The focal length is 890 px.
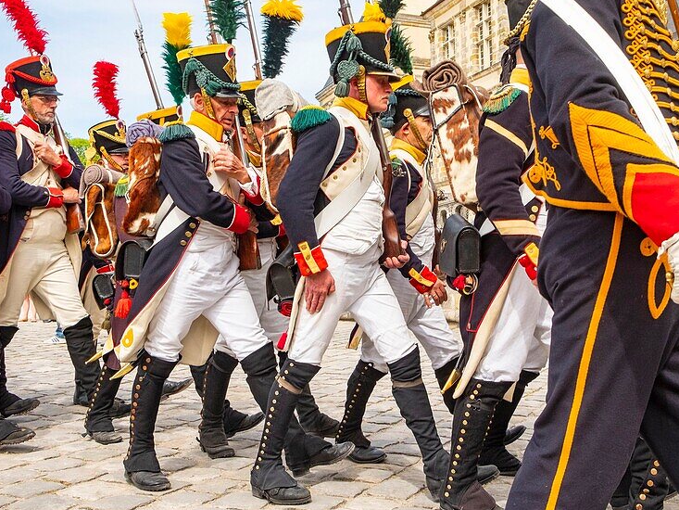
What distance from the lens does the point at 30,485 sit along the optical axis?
479cm

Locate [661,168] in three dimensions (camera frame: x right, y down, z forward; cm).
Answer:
(75, -20, 203)

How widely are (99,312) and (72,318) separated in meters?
1.71

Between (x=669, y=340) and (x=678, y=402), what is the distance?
161mm

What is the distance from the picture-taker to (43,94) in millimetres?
6912

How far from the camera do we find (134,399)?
4.96 meters

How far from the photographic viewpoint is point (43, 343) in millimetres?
13392

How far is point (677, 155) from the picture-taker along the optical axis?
6.95 ft

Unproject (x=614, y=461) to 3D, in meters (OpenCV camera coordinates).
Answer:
(0.69, 0.52, 2.23)

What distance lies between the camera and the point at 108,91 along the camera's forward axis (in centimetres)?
820

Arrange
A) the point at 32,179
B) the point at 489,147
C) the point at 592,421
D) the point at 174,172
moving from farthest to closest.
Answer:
1. the point at 32,179
2. the point at 174,172
3. the point at 489,147
4. the point at 592,421

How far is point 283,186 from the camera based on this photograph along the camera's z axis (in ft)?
14.4

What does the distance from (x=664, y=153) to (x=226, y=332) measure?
3.28 meters

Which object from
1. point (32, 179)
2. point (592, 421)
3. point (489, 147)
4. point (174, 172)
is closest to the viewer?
point (592, 421)

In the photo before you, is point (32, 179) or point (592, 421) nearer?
point (592, 421)

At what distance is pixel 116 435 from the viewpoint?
5.92 m

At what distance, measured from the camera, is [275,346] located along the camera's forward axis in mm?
6023

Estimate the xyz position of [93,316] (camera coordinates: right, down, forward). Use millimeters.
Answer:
(-2342, 584, 8572)

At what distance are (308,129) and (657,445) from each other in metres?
2.57

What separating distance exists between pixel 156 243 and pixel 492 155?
2093mm

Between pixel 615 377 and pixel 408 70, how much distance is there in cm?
384

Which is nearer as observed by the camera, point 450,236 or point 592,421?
point 592,421

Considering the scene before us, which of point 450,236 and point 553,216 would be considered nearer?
point 553,216
